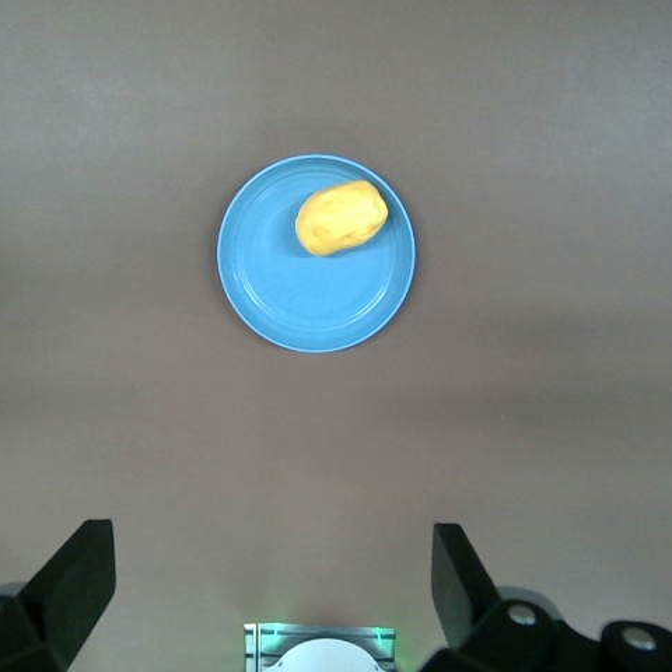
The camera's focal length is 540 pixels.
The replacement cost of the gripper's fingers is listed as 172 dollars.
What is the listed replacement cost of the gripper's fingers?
172 dollars
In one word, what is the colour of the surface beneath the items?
Grey
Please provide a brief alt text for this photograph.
Yellow lumpy object on a blue plate
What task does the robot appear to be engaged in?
Picking up or placing an object
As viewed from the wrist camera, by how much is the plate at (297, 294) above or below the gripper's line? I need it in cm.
5.8 cm up
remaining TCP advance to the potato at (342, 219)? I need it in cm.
around 35.9 cm
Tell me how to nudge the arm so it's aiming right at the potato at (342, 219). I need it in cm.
4.0 cm right, 13.0 cm up
